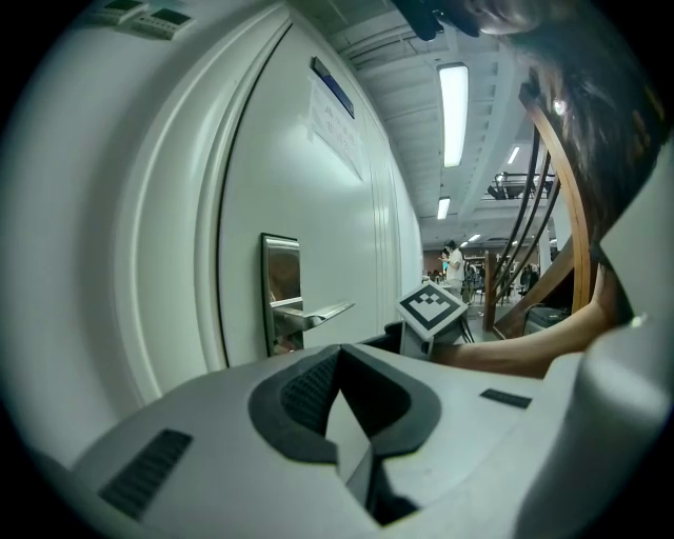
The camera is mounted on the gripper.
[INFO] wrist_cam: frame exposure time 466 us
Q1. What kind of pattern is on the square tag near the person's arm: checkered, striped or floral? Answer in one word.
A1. Checkered

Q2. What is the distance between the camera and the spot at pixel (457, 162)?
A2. 1.330 metres

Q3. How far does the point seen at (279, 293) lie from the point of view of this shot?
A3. 0.228 metres

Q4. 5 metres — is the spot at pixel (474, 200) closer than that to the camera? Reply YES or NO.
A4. YES

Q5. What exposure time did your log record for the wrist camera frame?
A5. The log recorded an exposure time of 466 us.

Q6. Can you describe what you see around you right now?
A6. I'm close to a pale door with a metal lever handle and a sheet of paper stuck on it. To the right, someone's arm and dark hair are close by, and behind them is a large indoor space with ceiling lights and a person standing in the background. My dark gripper fingers are at the bottom of the view.

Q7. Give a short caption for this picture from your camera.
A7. Gripper in front of a closed door

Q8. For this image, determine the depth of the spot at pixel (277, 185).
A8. 0.240 metres

